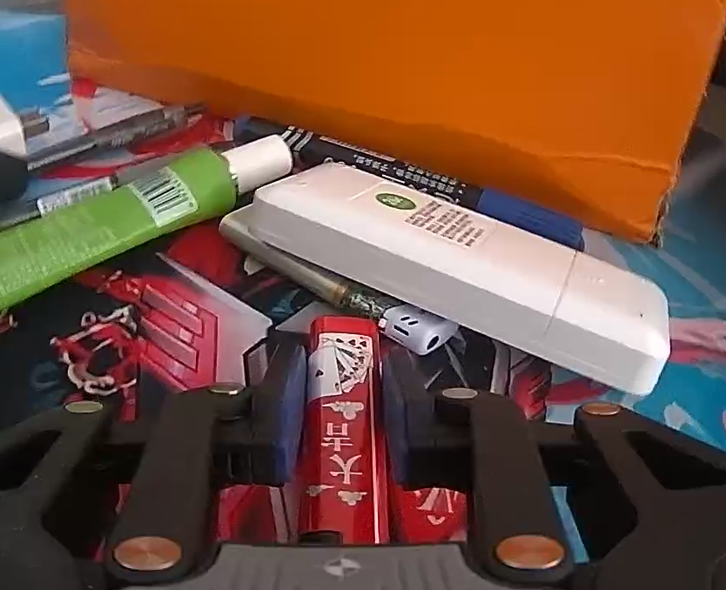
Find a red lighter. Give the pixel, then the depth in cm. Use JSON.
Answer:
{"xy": [342, 436], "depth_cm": 12.0}

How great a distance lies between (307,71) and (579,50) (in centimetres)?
10.4

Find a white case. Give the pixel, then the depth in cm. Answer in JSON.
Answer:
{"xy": [465, 267], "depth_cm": 17.5}

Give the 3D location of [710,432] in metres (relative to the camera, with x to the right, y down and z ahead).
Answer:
(0.104, 0.044, 0.174)

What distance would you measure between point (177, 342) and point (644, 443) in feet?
0.450

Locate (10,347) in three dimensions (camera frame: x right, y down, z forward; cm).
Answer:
(-10.3, 1.8, 17.2)

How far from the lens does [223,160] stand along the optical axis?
0.218 m

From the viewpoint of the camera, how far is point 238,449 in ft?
0.302

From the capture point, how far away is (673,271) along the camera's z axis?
0.230m

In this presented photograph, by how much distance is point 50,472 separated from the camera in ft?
0.227

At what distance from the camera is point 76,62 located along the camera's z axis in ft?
0.956

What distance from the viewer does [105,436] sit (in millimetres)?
85

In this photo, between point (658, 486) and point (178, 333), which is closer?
point (658, 486)

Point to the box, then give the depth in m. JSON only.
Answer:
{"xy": [386, 50], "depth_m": 0.224}

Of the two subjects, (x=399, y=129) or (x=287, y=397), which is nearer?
(x=287, y=397)

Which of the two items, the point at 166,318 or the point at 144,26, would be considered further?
the point at 144,26

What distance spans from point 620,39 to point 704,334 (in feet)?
0.346

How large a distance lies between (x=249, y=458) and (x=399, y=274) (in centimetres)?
9.6

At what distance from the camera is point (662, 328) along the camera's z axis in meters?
0.169

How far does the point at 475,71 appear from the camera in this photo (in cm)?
21.7
